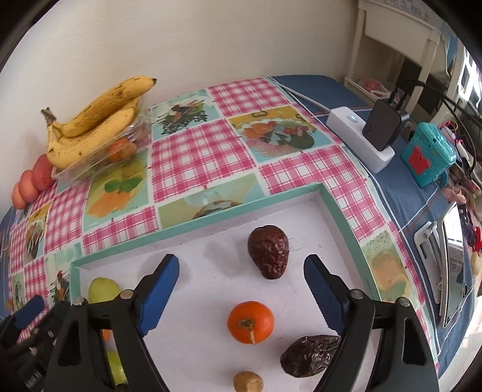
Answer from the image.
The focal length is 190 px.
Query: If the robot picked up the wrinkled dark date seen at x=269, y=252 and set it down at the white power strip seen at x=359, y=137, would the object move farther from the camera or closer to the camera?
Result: farther
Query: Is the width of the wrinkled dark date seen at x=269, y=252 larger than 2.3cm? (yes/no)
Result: Yes.
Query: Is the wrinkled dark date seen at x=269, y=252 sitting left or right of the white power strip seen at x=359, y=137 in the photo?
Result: left
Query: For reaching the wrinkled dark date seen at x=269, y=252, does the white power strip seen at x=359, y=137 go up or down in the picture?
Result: down
